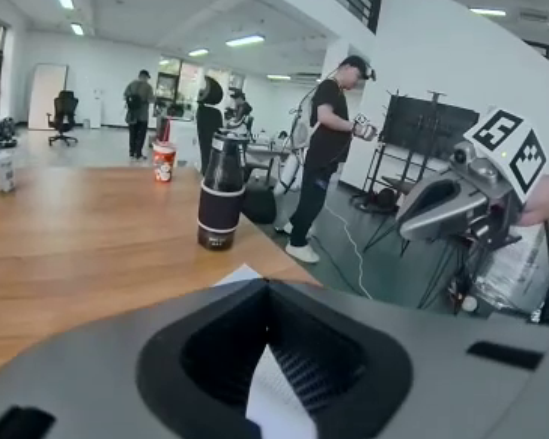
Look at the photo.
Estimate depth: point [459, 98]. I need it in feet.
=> 7.5
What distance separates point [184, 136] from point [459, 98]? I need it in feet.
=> 14.3
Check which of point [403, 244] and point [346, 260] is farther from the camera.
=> point [403, 244]
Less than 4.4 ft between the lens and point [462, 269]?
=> No
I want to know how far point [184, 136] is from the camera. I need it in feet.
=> 11.8
